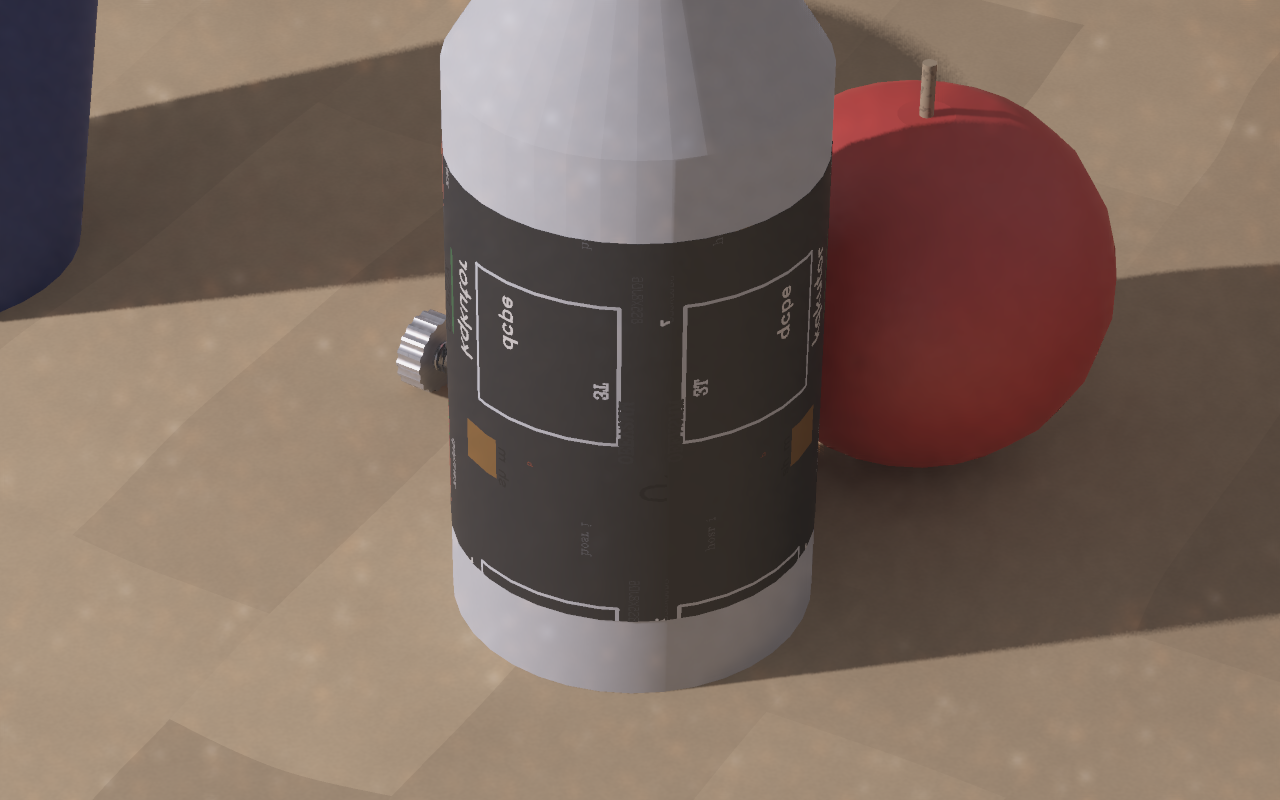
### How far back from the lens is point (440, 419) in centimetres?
65

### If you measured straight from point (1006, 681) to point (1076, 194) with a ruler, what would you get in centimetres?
9

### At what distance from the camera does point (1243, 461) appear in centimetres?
64

